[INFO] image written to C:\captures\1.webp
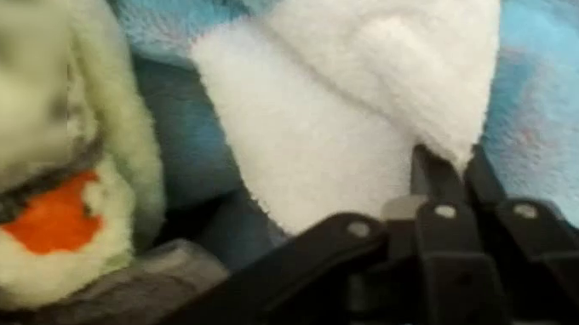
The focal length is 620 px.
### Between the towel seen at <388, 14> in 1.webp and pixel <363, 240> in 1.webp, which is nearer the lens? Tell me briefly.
Pixel <363, 240> in 1.webp, it seems.

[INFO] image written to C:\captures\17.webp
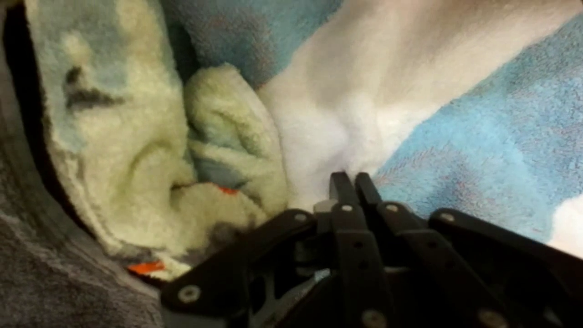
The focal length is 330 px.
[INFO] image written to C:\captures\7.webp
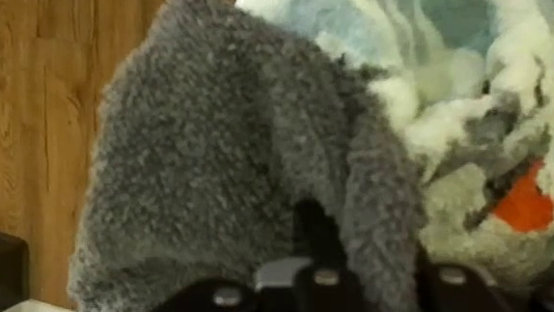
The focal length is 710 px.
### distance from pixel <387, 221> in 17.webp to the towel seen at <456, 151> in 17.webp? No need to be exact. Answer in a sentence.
It comes to 3 in.

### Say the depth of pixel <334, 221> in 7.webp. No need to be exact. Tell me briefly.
Around 6 in.

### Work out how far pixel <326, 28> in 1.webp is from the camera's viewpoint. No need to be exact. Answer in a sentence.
The camera is 6 in from pixel <326, 28> in 1.webp.

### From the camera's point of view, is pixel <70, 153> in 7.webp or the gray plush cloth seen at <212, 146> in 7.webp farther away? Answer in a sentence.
Pixel <70, 153> in 7.webp lies farther out.

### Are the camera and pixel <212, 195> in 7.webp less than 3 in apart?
No.

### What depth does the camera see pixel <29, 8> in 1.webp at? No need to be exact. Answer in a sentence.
I'd estimate 6 in.

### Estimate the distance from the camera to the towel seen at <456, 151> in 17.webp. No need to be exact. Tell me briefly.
Estimated at 7 in.

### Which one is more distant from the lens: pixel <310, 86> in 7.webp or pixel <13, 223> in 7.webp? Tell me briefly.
Farther: pixel <13, 223> in 7.webp

